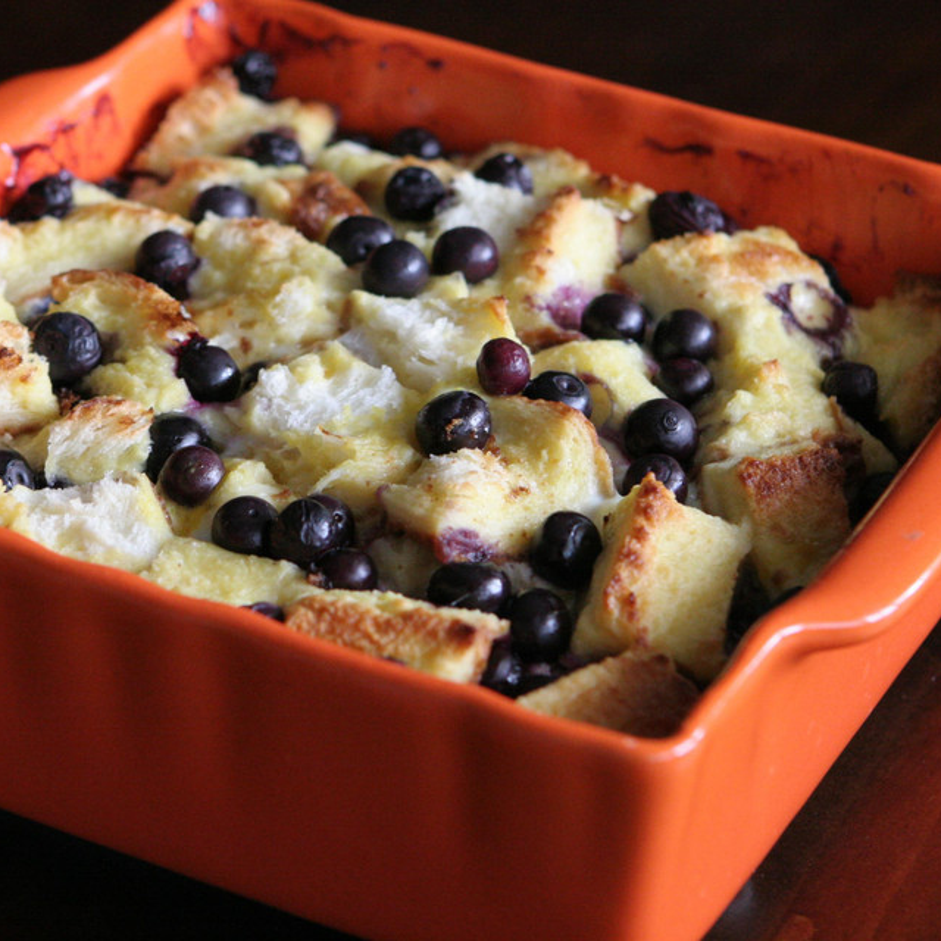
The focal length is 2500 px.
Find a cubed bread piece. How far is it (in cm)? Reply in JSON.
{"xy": [63, 515], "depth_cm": 44.6}
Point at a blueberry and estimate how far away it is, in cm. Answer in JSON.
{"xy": [469, 587], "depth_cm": 42.6}
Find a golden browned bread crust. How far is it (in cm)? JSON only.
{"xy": [402, 630], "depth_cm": 40.8}
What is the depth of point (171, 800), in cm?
41.8
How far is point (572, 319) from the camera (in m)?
0.510
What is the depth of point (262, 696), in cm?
39.4
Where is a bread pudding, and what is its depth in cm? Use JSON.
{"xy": [400, 402], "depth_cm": 47.6}
